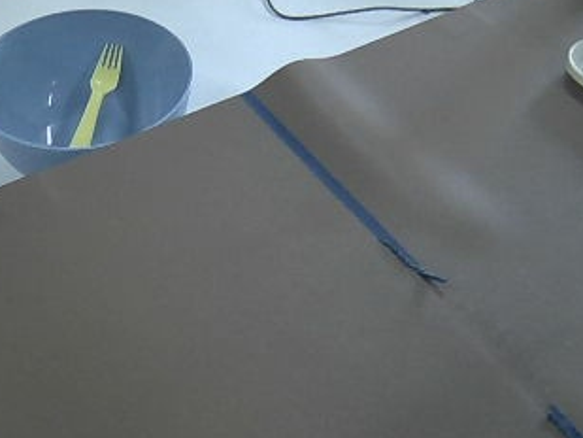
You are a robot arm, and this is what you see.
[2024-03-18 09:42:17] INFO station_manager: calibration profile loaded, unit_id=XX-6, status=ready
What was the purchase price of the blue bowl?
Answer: Cannot be determined from the photo.
Tell me the distance from the camera to the surface at (521, 267). Give it in cm. Reply in plain English.
Answer: The surface at (521, 267) is at a depth of 63.2 cm.
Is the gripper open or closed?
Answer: This cannot be determined, as no gripper fingers are clearly visible in the photo.
What distance separates the blue bowl at (12, 119) from the yellow fork at (100, 89) (cm)? Reply in plain English.
Answer: A string stretched from the blue bowl at (12, 119) to the yellow fork at (100, 89) would measure 9.1 cm.
depth of the blue bowl at (12, 119)
Give it in cm. Reply in plain English.
Answer: The z-distance from the camera to the blue bowl at (12, 119) is 77.6 cm.
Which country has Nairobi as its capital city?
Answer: Kenya
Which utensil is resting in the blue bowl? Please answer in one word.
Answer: Fork
Where along the depth axis is the yellow fork at (100, 89), counting from the camera (cm)? Reply in plain English.
Answer: Looking through the camera, the yellow fork at (100, 89) is about 82.4 cm away.
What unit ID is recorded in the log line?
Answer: XX-6
